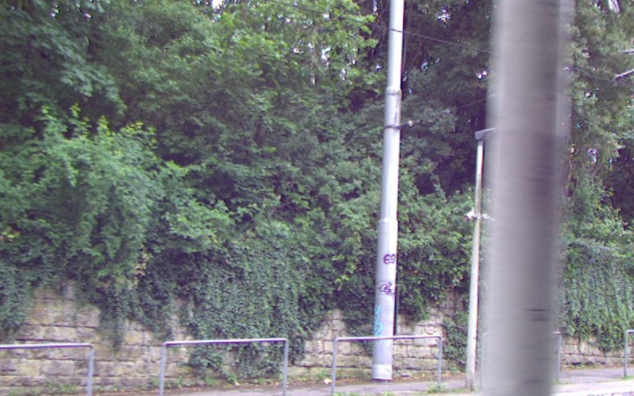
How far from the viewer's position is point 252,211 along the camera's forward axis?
48.5 feet

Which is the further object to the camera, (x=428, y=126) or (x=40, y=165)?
(x=428, y=126)

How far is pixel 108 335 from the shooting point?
12.3m

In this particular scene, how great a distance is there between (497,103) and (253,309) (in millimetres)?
12809

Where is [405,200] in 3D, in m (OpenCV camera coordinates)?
(1.74, 0.06, 16.42)

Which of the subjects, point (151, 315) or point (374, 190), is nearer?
point (151, 315)

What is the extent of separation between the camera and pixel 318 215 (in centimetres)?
1553

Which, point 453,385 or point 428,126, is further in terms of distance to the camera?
point 428,126

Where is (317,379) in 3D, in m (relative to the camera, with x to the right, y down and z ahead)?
(0.01, 3.08, 14.05)

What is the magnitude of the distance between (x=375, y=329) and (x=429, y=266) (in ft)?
7.32

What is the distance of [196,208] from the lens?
14084mm

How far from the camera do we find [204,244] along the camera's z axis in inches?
509

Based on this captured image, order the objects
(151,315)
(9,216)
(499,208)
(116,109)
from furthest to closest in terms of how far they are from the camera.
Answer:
(116,109) → (151,315) → (9,216) → (499,208)

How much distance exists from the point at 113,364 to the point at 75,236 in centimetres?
204

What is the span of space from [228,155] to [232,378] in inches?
162

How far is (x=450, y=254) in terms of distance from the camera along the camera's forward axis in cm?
1655

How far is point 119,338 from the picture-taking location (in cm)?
1245

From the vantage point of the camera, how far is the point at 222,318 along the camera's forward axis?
13.5 meters

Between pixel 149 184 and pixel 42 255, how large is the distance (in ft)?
6.75

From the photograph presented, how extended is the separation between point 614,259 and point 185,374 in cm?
1159

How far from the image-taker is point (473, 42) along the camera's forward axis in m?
1.24

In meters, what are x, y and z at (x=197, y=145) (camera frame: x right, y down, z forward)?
(-2.09, -0.87, 14.07)

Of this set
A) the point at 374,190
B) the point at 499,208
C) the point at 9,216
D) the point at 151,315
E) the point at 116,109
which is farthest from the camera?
the point at 374,190
